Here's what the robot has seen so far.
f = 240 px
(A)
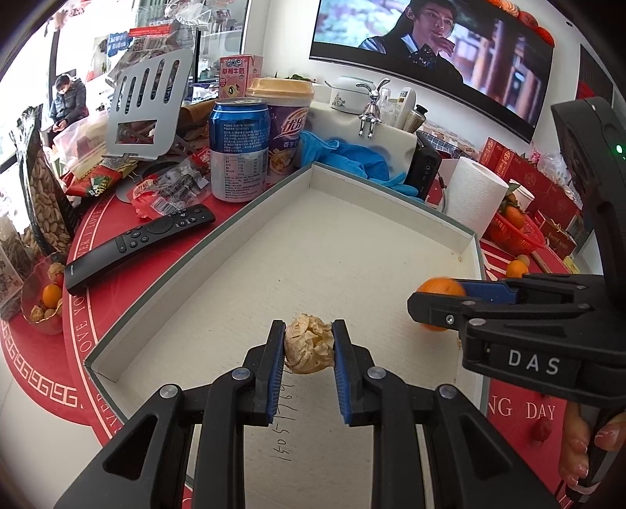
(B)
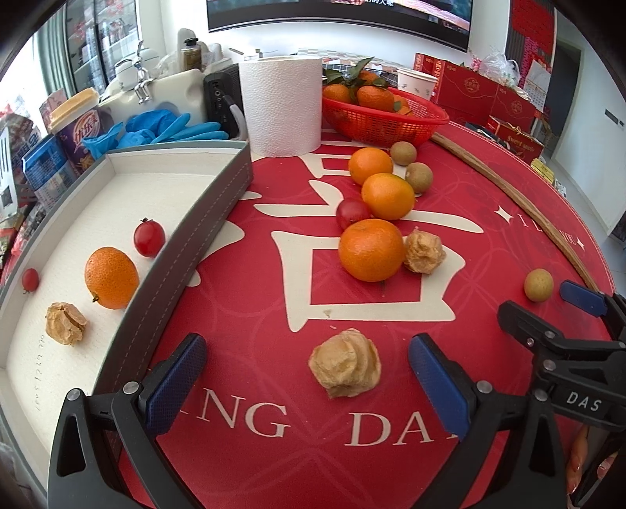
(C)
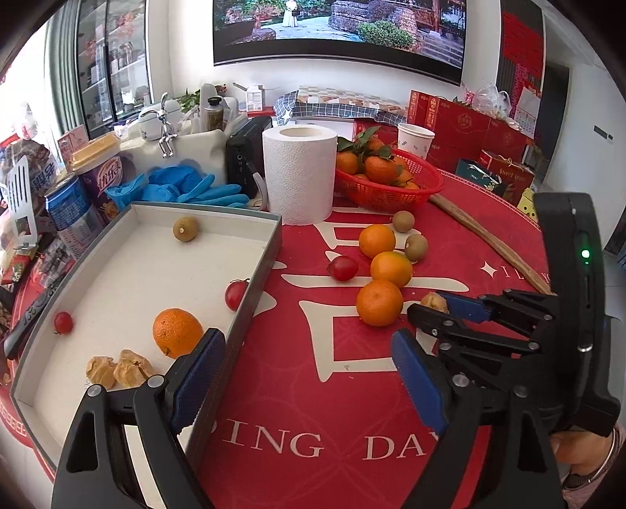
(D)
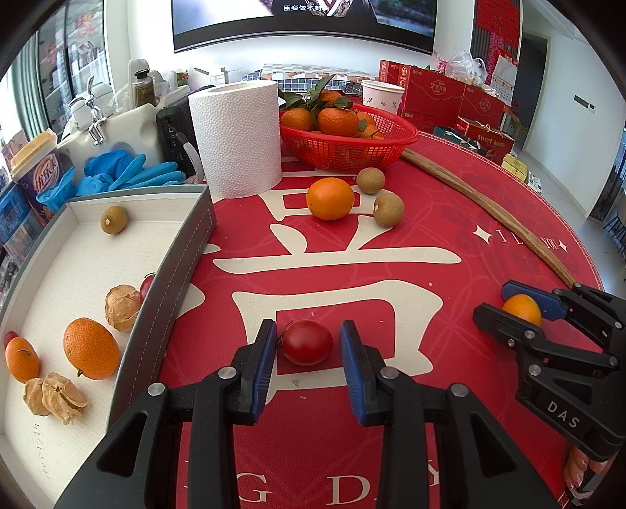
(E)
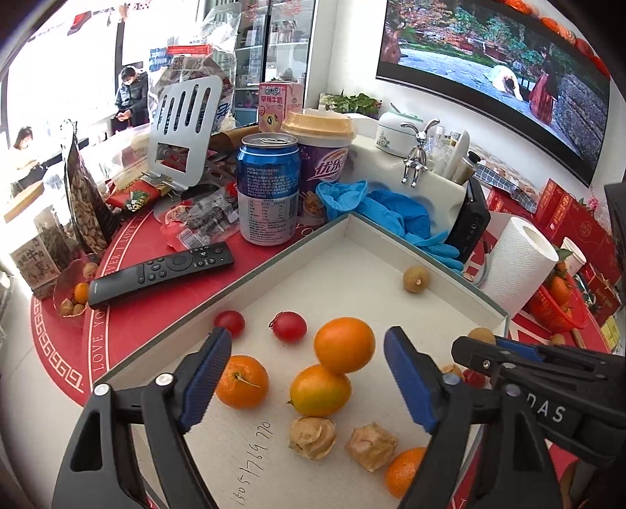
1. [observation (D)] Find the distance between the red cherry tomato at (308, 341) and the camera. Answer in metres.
0.106 m
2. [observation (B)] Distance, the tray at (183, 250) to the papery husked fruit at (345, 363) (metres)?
0.098 m
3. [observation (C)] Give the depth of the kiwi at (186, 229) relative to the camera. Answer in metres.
0.224 m
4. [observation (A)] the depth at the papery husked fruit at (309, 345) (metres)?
0.097 m
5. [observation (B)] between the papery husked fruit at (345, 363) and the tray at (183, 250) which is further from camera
The tray
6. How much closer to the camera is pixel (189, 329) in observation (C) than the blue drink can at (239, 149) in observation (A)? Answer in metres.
0.065 m
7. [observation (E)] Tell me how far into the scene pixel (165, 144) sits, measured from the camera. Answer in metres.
0.257 m
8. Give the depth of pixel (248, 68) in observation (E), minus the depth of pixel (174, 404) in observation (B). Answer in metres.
1.585 m
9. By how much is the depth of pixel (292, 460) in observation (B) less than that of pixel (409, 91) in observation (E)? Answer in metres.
1.218 m
